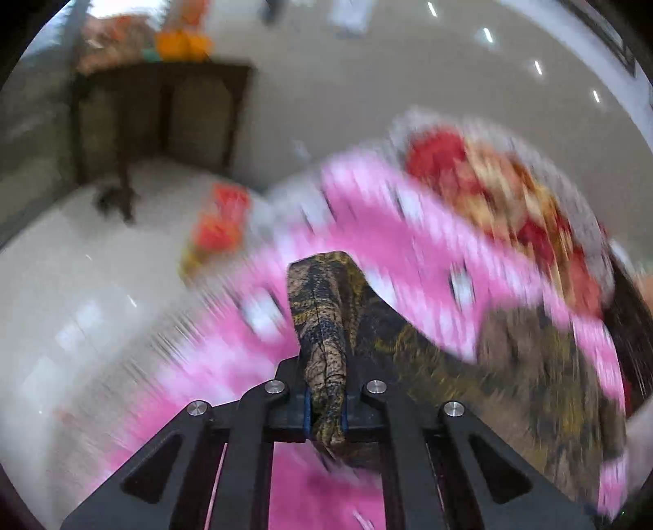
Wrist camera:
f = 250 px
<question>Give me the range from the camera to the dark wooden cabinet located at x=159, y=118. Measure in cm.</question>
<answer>about 115.1 centimeters</answer>
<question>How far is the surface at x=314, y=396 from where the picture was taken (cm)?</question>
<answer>about 8.1 centimeters</answer>
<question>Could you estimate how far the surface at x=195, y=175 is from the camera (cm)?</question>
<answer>about 137.4 centimeters</answer>
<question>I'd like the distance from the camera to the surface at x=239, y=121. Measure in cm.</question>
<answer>about 124.5 centimeters</answer>
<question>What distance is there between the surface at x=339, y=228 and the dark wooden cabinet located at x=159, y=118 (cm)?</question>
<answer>about 172.5 centimeters</answer>
